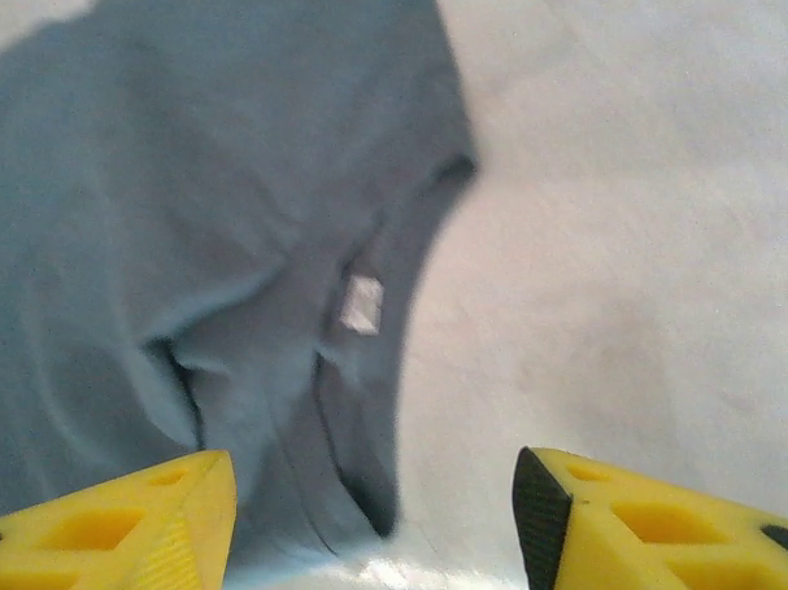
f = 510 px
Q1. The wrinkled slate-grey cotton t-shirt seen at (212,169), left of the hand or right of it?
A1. left

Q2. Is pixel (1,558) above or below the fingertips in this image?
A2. below

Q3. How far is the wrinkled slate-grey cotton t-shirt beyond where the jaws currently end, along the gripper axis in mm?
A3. 252

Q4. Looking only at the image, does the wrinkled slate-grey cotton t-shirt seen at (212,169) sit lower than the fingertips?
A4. no

